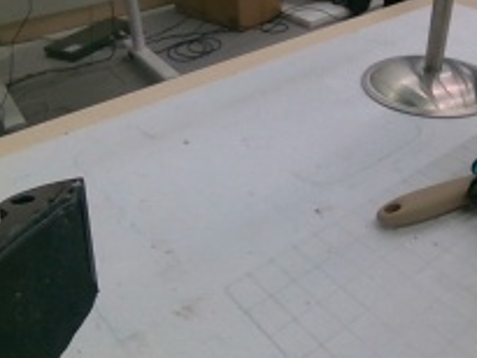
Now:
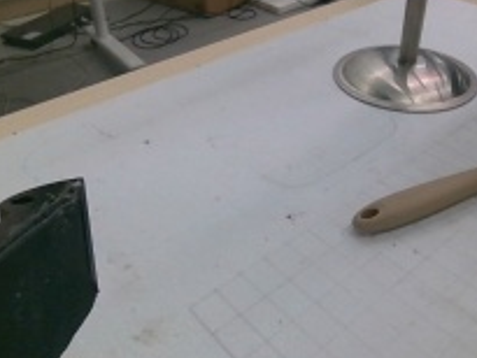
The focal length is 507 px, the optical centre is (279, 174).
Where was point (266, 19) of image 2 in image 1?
[297, 32]
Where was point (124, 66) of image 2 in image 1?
[159, 76]
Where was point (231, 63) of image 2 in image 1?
[264, 72]
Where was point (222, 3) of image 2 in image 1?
[254, 17]
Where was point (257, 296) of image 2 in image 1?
[286, 280]
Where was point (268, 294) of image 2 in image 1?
[297, 278]
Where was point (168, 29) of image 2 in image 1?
[202, 42]
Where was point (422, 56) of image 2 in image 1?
[448, 65]
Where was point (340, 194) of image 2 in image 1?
[366, 191]
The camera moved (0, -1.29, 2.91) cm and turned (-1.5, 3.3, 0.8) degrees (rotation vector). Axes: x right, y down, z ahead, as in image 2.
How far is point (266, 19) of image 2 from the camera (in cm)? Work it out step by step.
Same point in image 1: (297, 32)
Lens distortion: small
Corrected for the turn = (297, 32) rotated by (1.5, -3.3, -0.8) degrees = (266, 18)
Parallax in y = 18 - 19 = -1 px, too small to triangulate
Depth ~ 227.1 cm
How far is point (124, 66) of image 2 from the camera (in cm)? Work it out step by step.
Same point in image 1: (159, 76)
Lens distortion: small
Corrected for the turn = (159, 76) rotated by (1.5, -3.3, -0.8) degrees = (125, 62)
Parallax in y = 62 - 66 = -4 px, too small to triangulate
Depth ~ 185.2 cm
